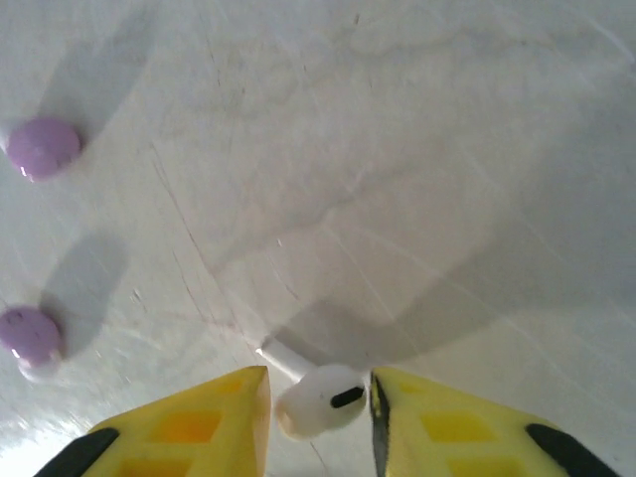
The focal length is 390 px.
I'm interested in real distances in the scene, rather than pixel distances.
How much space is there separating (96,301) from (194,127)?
70 mm

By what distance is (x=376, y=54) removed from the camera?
0.300 ft

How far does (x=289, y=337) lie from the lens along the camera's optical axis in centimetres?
11.2

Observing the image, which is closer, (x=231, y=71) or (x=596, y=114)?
(x=596, y=114)

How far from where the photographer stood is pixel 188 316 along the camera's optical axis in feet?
0.398

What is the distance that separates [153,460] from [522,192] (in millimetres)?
88

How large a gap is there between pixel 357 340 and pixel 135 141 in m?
0.087

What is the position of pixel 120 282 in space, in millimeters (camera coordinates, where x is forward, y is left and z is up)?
(127, 63, -14)

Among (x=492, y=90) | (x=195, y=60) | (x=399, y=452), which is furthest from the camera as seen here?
(x=195, y=60)

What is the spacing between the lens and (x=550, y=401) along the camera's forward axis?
9.3 cm

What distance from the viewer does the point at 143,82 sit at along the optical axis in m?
0.112

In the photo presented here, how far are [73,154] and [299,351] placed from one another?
0.300ft

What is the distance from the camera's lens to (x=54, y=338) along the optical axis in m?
0.135

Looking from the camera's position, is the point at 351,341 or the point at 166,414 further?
the point at 351,341

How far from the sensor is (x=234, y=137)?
10.6 centimetres

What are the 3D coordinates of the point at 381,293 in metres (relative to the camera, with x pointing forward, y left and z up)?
(0.101, -0.018, -0.014)

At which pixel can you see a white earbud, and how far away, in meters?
[320,400], 0.093 meters

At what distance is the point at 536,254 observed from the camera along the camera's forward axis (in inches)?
3.49
